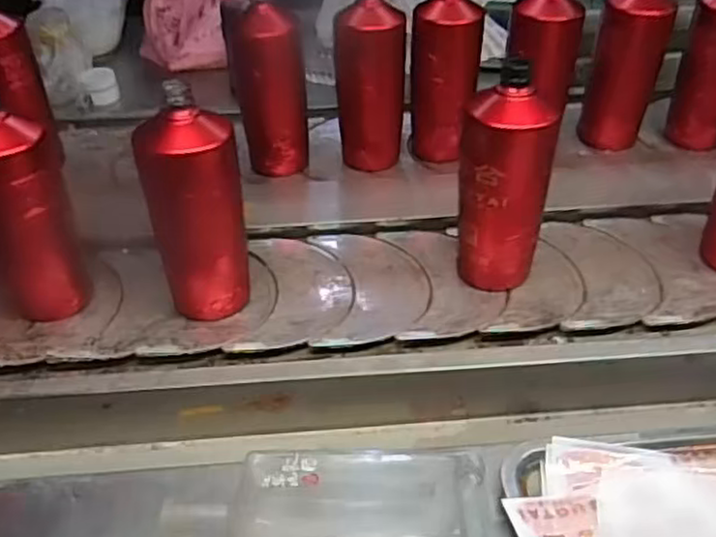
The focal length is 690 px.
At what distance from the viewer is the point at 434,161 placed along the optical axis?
0.870 metres

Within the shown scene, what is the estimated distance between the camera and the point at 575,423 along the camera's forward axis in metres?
0.628

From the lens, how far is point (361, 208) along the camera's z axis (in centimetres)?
79.2

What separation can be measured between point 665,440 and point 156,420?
0.423m

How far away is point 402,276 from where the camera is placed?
70.8 cm

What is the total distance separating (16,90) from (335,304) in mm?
490

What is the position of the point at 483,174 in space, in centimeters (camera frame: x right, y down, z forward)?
(10.9, -8.1, 60.3)

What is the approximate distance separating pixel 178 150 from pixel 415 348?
26.7cm

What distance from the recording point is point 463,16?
0.796m

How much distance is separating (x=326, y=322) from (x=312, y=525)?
21.7 cm

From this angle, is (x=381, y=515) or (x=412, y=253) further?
(x=412, y=253)

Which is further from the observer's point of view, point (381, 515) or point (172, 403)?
point (172, 403)

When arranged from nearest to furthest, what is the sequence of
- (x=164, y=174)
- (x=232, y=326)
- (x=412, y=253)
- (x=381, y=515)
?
(x=381, y=515) → (x=164, y=174) → (x=232, y=326) → (x=412, y=253)

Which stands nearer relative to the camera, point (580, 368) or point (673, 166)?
point (580, 368)

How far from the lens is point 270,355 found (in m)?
0.611

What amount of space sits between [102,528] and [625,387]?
445 mm

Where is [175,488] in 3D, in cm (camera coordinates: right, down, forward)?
(-14.3, 17.2, 53.3)

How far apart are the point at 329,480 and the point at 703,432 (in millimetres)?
309

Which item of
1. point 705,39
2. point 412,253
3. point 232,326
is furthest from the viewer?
point 705,39

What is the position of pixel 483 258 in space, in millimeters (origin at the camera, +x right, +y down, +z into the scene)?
(120, -9, 660)

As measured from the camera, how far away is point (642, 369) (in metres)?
0.592

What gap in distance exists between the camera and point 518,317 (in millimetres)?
637

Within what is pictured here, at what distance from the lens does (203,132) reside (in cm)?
56.6
